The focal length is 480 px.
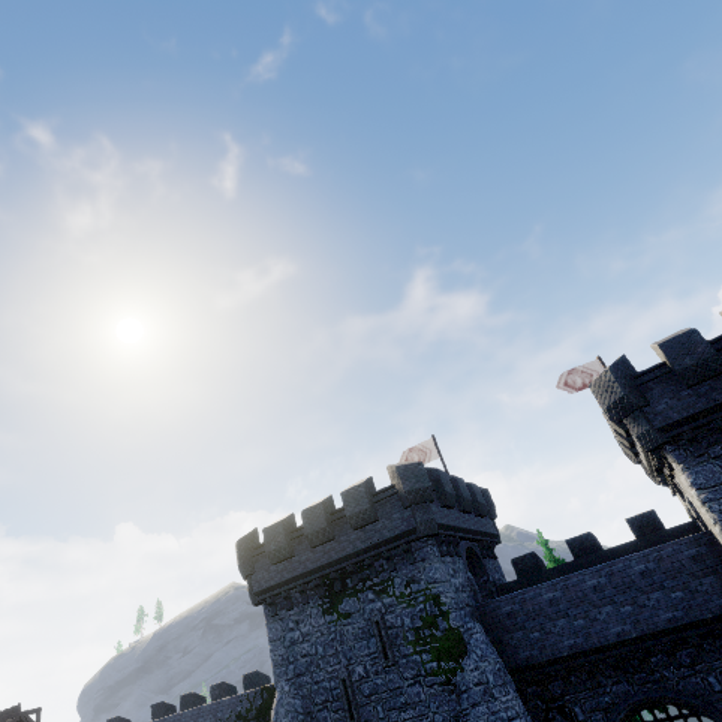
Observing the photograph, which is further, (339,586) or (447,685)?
(339,586)

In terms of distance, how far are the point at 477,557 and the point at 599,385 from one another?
1195 centimetres

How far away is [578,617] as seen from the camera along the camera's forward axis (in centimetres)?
2066

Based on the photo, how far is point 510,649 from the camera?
21.5 metres

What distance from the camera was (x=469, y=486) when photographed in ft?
93.7

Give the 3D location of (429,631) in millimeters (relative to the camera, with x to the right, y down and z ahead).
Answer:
(2682, 11186, 20602)

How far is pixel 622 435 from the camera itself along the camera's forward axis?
2336 centimetres

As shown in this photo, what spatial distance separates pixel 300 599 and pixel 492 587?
32.6ft

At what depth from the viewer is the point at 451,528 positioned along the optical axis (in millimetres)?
23697

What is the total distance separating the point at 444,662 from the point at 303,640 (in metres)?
6.97

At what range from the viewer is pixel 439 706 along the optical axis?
19542 mm

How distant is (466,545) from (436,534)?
4490 mm

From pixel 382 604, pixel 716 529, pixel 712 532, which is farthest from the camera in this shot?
pixel 382 604

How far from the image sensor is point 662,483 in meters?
25.1

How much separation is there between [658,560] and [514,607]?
19.8 ft

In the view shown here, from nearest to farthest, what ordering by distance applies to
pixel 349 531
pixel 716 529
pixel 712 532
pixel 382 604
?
pixel 716 529 < pixel 712 532 < pixel 382 604 < pixel 349 531

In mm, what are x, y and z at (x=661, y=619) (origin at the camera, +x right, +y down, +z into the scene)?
(11186, 9733, 19416)

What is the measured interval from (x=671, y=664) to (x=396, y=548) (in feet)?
35.2

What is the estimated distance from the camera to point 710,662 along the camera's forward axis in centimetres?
1876

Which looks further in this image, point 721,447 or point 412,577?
point 412,577

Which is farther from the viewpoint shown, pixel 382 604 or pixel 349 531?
pixel 349 531

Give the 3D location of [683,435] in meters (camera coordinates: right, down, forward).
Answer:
(11.44, 2.64, 18.22)

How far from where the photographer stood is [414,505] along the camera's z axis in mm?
22028
